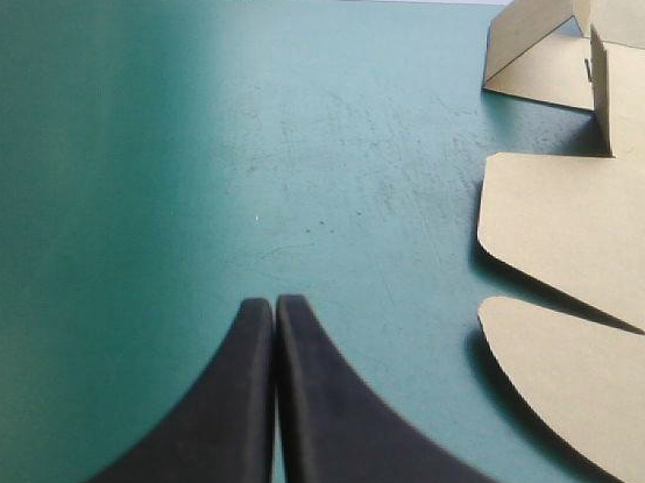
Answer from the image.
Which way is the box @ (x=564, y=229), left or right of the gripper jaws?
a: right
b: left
a
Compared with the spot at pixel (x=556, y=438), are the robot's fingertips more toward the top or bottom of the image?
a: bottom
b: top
b
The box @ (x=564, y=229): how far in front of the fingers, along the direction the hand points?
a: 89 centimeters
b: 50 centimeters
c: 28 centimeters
c
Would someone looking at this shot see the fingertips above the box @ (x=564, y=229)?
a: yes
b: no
b
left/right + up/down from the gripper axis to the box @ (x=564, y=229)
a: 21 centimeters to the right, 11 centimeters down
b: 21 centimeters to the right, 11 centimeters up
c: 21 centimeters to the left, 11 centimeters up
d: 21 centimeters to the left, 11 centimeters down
a
